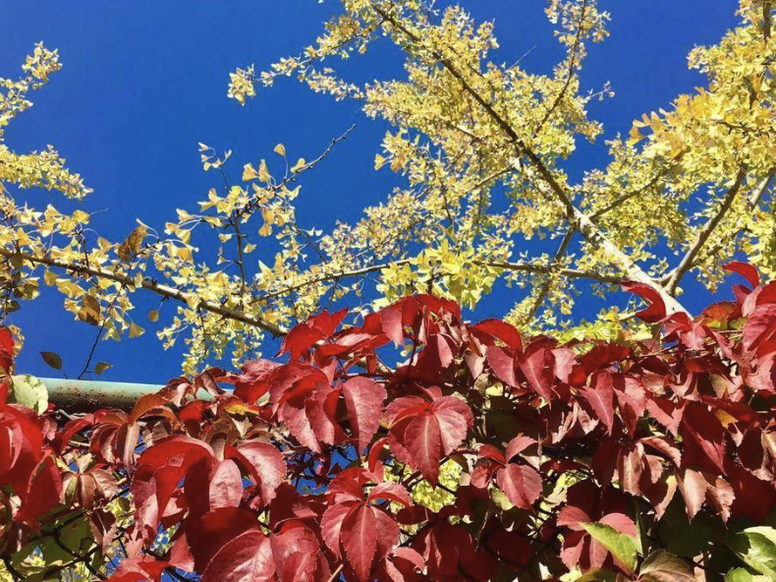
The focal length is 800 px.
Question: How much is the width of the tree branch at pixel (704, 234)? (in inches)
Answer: 1.5 inches

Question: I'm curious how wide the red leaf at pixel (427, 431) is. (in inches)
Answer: 3.7 inches

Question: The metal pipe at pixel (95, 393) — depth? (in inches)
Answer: 45.5 inches

